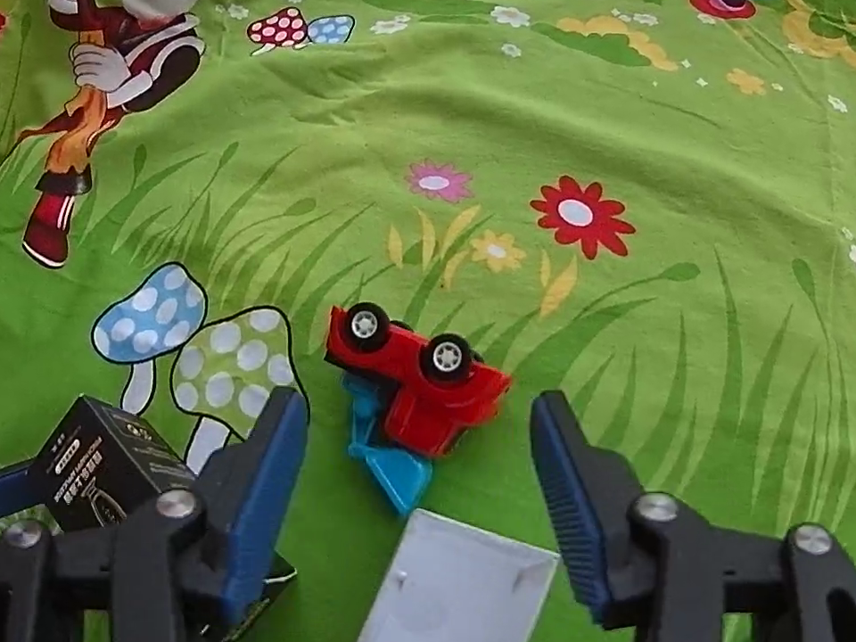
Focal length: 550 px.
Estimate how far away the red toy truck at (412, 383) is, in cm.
15.6
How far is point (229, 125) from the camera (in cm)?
25.2
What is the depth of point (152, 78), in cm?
27.1
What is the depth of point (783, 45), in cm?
23.3
